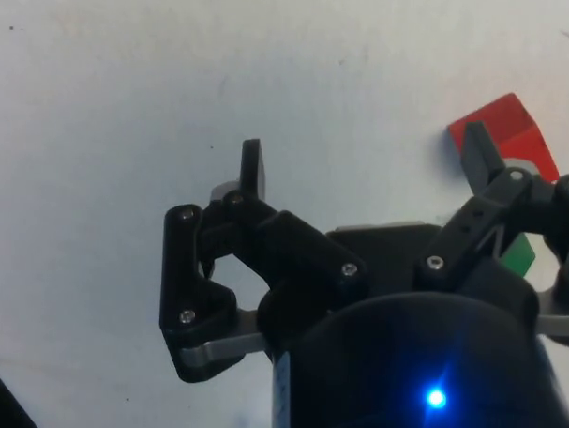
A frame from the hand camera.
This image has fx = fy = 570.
Q1. I'm trying to figure out if the spot at pixel (44,313) or the spot at pixel (370,139) is closer to the camera. Which?
A. the spot at pixel (44,313)
B. the spot at pixel (370,139)
A1. B. the spot at pixel (370,139)

Q2. Please identify which of the spot at pixel (17,0) and the spot at pixel (566,149) is nearest the camera.
A. the spot at pixel (566,149)
B. the spot at pixel (17,0)
A2. B. the spot at pixel (17,0)

Q3. I'd like the distance from the camera to the spot at pixel (258,78).
A. 21.2 cm
B. 38.9 cm
A3. B. 38.9 cm

